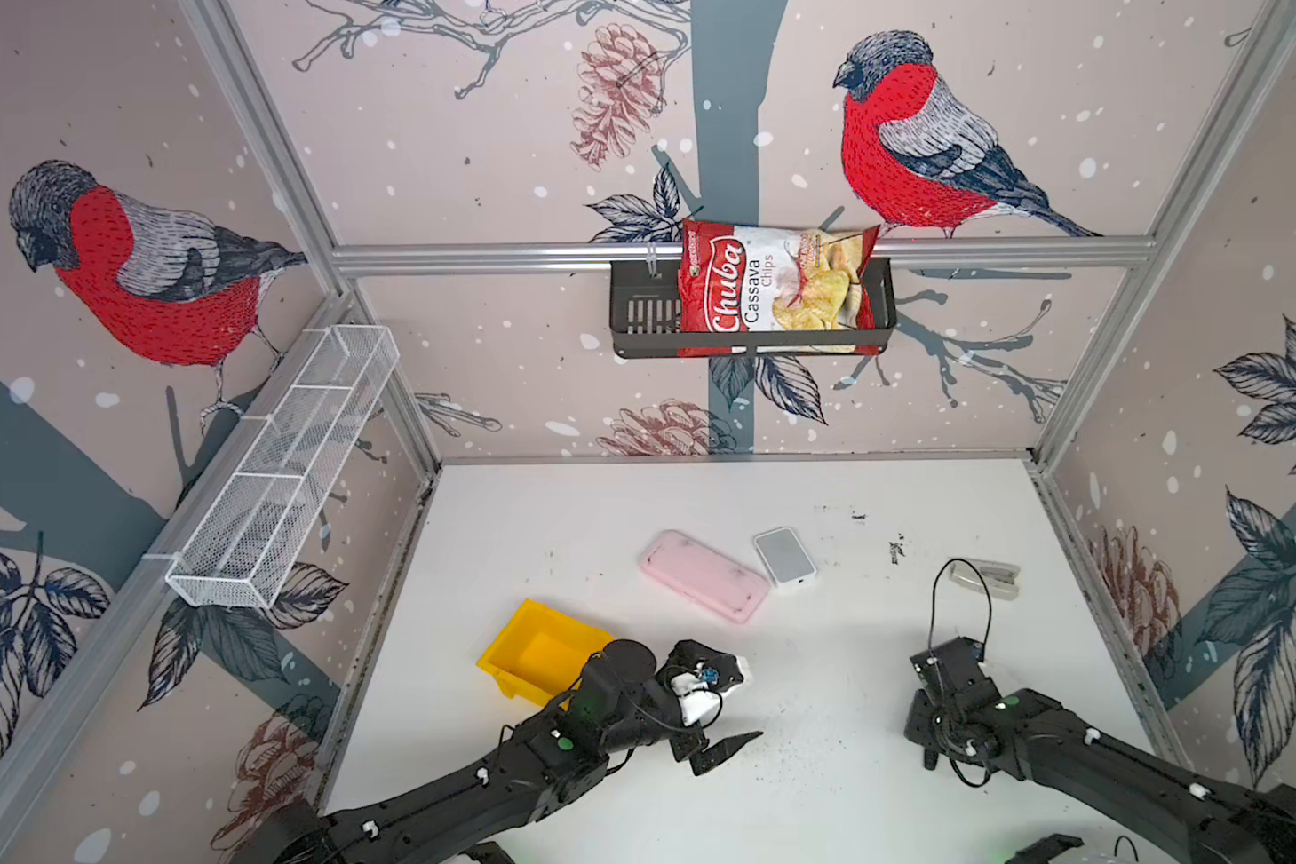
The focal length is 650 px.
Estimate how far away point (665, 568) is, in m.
1.057
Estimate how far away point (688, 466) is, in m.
1.276
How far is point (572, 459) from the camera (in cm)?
127.4
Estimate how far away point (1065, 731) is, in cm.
58.9
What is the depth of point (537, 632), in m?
0.998
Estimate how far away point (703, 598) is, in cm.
100.6
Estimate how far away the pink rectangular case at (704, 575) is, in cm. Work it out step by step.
True size ≈ 22.9 cm
Edges: (642, 544), (767, 606)
Apparent size = √((767 − 642)² + (606 − 544)²) = 140 px
Distance from the camera = focal length × true size / apparent size = 650 × 22.9 / 140 = 106.3 cm
